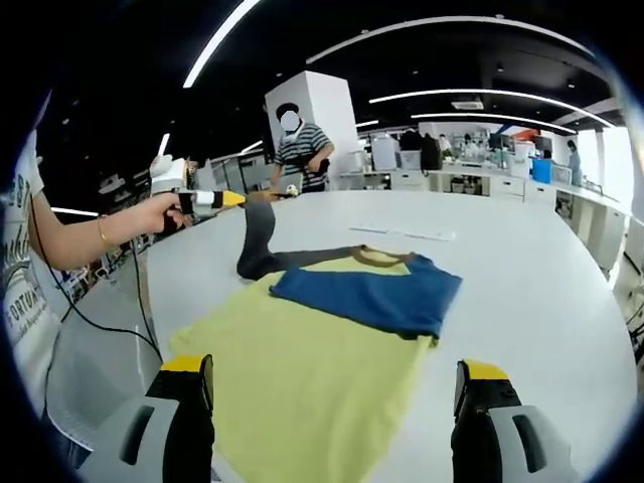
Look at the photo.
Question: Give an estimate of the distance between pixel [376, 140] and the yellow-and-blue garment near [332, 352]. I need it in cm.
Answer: Close to 258.9 centimeters.

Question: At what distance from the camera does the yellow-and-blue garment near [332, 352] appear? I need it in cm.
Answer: Roughly 24.1 centimeters from the viewpoint.

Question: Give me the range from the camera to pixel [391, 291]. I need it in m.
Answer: Pixel [391, 291] sits about 0.319 meters away.

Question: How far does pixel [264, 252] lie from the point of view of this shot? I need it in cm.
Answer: Approximately 46.7 centimeters.

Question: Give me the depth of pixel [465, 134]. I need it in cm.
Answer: Maybe 392.1 centimeters.

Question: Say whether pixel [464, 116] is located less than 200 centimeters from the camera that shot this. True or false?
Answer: False.

